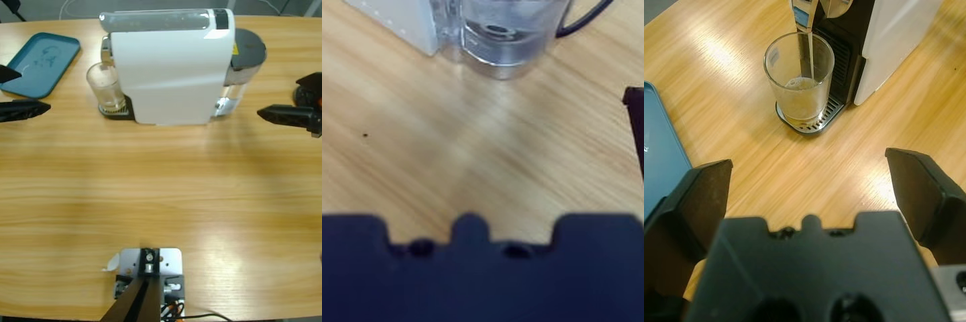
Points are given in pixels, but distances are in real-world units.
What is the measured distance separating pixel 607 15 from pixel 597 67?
0.144ft

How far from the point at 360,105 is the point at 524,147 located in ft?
0.400

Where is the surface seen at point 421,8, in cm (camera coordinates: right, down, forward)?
(-3.5, -8.7, 21.9)

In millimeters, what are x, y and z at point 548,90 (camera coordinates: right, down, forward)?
(47, -51, 287)

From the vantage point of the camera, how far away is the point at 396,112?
28.2 cm

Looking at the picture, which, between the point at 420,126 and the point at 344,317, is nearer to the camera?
the point at 344,317

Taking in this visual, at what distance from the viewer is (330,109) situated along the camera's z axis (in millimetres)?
280

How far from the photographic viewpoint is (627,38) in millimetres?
295

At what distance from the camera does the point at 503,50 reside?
0.239 metres

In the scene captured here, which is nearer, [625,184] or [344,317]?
[344,317]

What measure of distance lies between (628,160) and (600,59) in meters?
0.076

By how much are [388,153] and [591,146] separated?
0.141 m

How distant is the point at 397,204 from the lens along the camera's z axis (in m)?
0.272

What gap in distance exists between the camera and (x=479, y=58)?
26.0 cm

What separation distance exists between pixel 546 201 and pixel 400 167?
4.04 inches

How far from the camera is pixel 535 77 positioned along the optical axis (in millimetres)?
288

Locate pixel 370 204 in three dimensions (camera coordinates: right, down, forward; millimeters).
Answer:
(-76, 29, 271)

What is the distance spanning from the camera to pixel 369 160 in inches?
10.85

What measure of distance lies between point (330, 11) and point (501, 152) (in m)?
0.169

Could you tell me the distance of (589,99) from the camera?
0.940 feet
